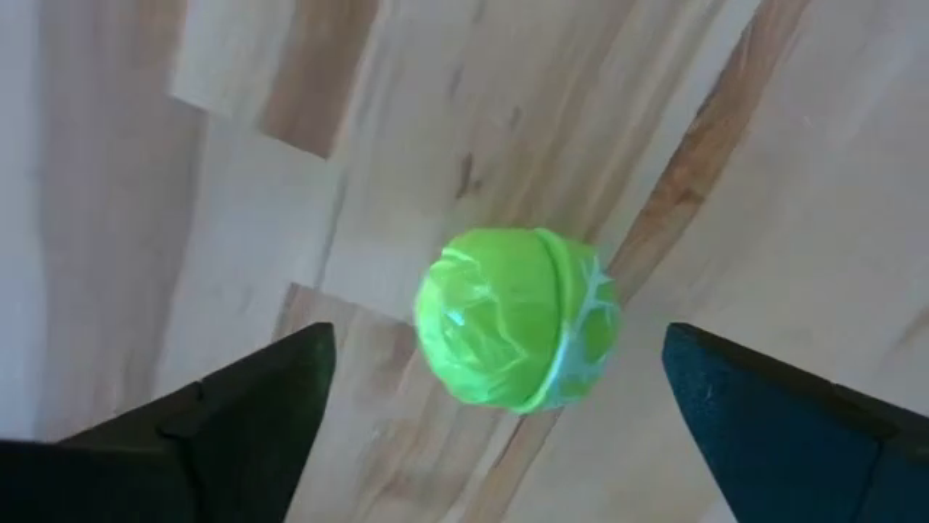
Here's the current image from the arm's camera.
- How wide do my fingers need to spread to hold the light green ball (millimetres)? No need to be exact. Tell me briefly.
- roughly 50 mm
